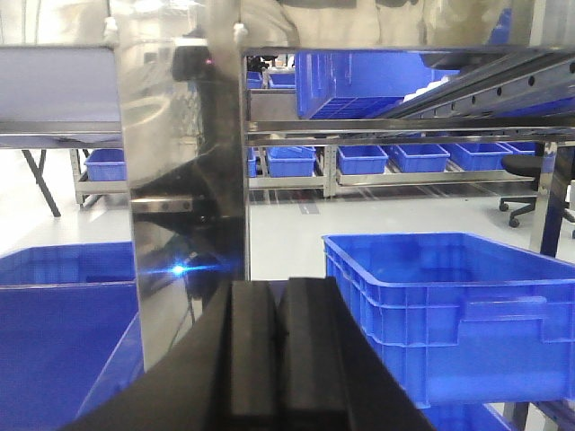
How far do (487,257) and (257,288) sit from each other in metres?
0.630

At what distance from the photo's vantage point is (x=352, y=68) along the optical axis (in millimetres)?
593

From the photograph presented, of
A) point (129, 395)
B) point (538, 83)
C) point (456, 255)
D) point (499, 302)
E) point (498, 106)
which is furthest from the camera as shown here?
point (456, 255)

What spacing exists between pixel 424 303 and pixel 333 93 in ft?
0.957

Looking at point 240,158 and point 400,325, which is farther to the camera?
point 400,325

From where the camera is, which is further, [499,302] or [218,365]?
[499,302]

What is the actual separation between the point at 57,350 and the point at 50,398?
11.9cm

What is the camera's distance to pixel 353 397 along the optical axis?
7.2 centimetres

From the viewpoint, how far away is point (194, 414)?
0.216 ft

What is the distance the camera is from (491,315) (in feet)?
1.762

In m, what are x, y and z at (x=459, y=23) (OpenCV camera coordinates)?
(0.084, -0.081, 0.212)

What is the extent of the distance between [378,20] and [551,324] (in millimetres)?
512

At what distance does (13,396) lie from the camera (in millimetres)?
557

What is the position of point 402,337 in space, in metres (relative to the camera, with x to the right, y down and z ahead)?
(0.149, 0.175, 0.556)

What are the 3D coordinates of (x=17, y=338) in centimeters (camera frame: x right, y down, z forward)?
(-29.5, 15.9, 50.0)

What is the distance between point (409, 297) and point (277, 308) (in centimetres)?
46.3

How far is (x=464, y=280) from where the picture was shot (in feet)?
2.955

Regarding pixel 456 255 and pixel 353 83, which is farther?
pixel 456 255

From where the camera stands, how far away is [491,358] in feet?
1.836

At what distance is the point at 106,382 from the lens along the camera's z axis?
292 mm

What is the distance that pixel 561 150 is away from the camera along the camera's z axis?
2.720 ft

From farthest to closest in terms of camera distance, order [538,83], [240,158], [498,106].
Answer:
[498,106] → [538,83] → [240,158]
